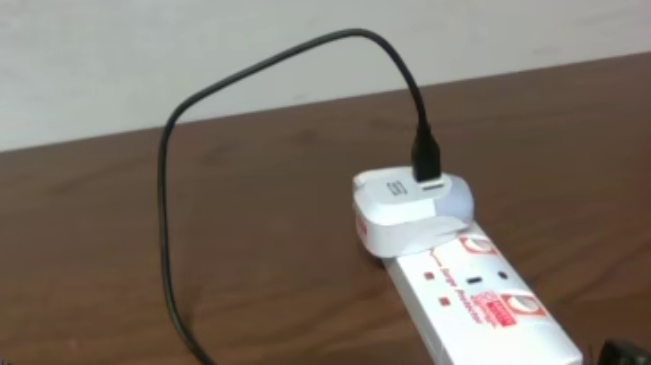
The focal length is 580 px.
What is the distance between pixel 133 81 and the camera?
56.6 cm

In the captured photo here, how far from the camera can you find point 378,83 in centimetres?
63.1

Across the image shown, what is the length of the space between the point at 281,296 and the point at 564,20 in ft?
1.519

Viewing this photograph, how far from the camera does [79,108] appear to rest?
567 mm

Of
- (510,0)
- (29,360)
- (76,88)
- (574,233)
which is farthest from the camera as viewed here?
(510,0)

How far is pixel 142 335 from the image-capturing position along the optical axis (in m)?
0.337

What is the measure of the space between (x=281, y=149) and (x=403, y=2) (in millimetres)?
198

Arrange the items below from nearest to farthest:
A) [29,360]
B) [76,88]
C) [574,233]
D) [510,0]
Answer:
1. [29,360]
2. [574,233]
3. [76,88]
4. [510,0]

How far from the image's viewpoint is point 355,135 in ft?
1.797

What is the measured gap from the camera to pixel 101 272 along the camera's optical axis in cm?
39.1

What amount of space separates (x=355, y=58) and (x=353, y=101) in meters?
0.044

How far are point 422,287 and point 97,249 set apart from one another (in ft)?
0.781

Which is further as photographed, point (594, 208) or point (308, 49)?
point (308, 49)

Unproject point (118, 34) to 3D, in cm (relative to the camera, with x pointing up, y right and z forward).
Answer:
(14.1, -19.7, 54.1)

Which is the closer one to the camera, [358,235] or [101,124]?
[358,235]

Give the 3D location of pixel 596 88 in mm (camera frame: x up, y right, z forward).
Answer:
(95, 273, 609)

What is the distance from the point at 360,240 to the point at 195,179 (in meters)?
0.169

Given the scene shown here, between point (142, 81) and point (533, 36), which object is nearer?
point (142, 81)

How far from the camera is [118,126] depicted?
1.917ft

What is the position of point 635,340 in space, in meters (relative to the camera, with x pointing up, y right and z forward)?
(-0.084, 0.164, 0.318)

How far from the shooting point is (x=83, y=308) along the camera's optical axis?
0.361m

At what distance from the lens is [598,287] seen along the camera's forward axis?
0.356 m

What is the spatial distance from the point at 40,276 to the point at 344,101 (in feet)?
1.144
